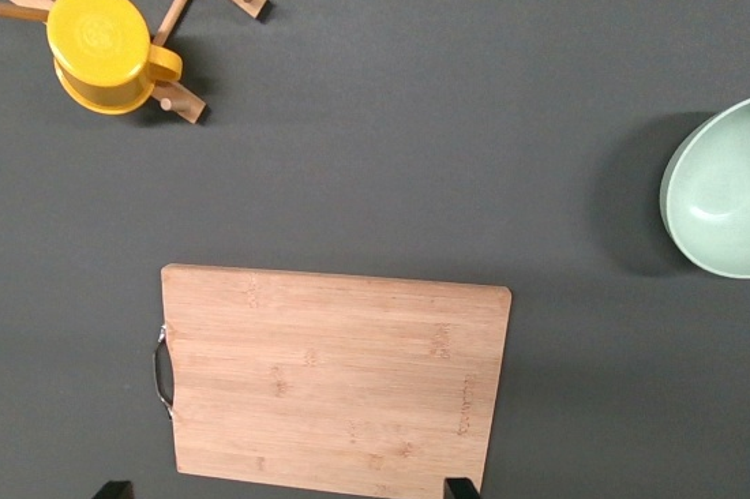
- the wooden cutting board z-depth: 52.6 cm
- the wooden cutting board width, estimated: 32.4 cm
